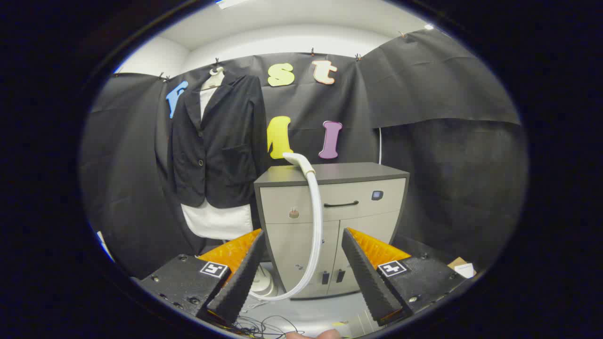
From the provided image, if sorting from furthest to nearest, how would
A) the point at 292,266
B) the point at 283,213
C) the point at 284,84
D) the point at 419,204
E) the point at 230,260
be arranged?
the point at 284,84 > the point at 419,204 > the point at 292,266 > the point at 283,213 > the point at 230,260

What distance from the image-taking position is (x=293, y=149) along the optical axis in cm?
98.2

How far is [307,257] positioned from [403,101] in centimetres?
104.2

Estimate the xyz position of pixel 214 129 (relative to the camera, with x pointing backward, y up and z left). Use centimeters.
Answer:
(-46.5, 19.0, 32.8)

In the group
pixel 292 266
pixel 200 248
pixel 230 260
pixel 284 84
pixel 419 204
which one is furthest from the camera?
pixel 200 248

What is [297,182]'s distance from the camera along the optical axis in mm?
434

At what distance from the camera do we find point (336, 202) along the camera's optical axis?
1.503ft

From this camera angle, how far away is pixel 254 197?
529 millimetres

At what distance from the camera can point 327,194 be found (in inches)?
17.63

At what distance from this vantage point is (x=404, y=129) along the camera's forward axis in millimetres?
783

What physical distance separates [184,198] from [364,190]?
0.683 meters

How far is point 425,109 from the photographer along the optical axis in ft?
1.761

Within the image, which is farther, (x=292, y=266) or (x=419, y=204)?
(x=419, y=204)

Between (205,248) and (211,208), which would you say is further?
(205,248)

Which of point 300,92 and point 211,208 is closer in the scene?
point 211,208

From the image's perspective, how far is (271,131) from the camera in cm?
89.8

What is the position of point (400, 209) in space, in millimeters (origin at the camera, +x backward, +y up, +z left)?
(-499, -149, -363)

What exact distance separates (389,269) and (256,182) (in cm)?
41.8

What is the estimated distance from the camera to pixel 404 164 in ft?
2.771

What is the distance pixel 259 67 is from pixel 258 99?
2.198ft

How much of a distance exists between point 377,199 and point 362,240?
1.340 feet

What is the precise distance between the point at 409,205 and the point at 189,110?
4.249ft

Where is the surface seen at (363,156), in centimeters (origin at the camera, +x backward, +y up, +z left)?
(-107.5, 16.6, -42.9)
